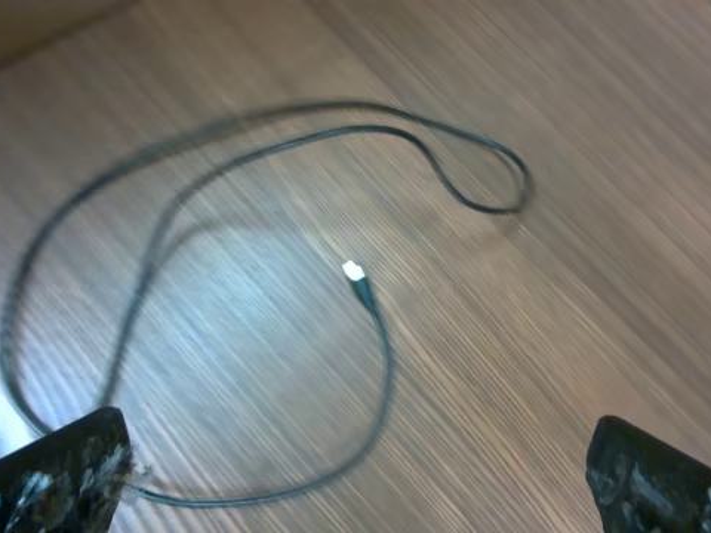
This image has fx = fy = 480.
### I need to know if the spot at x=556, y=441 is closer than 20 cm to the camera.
No.

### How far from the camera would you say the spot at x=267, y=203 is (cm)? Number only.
28.9

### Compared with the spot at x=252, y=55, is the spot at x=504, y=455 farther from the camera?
No.

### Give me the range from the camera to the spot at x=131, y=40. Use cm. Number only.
30.7

